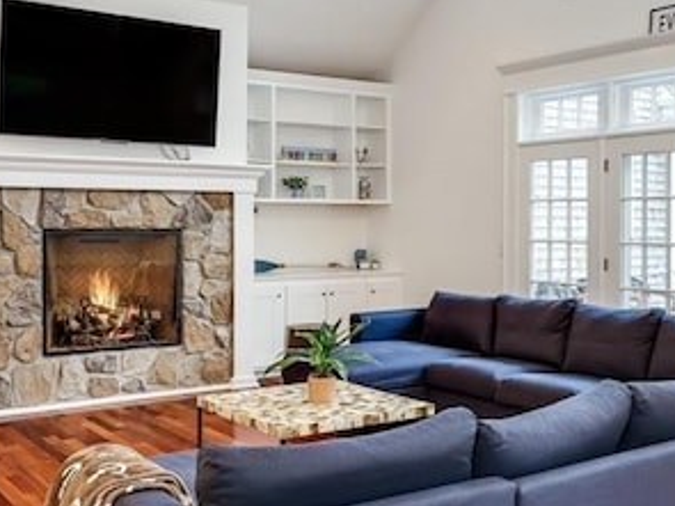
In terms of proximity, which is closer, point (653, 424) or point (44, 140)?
point (653, 424)

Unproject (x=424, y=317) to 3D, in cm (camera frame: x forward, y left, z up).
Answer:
(662, -66, -48)

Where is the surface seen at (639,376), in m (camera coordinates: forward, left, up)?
(5.07, -1.77, -0.72)

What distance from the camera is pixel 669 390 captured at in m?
2.86

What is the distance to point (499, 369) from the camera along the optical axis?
209 inches

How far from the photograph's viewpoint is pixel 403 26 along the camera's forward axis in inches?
325

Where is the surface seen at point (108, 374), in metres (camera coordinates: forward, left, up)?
(6.70, 1.71, -0.91)

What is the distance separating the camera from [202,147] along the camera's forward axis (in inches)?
276

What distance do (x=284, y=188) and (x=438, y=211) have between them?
148 centimetres

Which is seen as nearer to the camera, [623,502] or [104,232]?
[623,502]

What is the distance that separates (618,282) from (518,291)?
93 centimetres

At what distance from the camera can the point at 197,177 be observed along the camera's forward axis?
6.93m

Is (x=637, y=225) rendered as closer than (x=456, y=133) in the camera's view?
Yes

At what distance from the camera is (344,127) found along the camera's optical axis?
8509 mm

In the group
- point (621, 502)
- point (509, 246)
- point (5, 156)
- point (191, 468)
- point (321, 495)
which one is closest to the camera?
point (321, 495)

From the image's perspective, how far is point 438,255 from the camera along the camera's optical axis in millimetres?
8050

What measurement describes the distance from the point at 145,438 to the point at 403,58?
4.58m

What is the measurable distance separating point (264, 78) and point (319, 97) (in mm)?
720

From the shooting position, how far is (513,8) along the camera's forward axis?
7171 mm

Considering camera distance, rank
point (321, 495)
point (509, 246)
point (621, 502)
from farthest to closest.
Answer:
1. point (509, 246)
2. point (621, 502)
3. point (321, 495)

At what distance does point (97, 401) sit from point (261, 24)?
3.43 m

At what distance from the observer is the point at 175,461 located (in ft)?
11.6

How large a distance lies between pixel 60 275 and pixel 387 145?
11.5 feet
